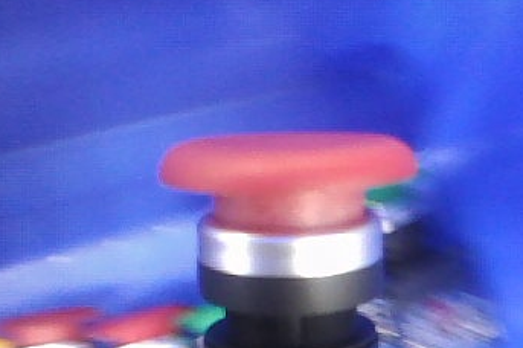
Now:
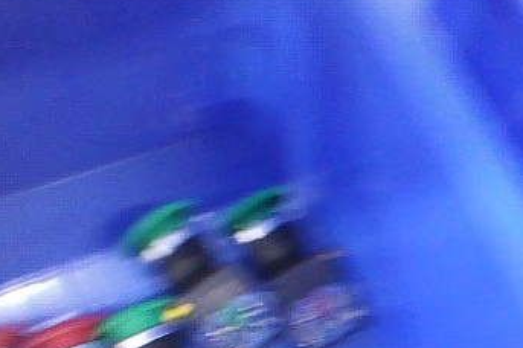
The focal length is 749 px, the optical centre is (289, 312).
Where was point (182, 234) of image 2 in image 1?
hidden
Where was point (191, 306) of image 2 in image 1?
hidden
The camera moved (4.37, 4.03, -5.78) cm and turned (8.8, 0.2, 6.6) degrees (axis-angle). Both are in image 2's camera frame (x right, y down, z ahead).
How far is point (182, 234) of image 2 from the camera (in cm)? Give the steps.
Match in image 1: hidden, so can't triangulate
Estimated depth ≈ 31.8 cm
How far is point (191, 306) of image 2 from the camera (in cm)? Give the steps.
Match in image 1: hidden, so can't triangulate
Estimated depth ≈ 31.3 cm
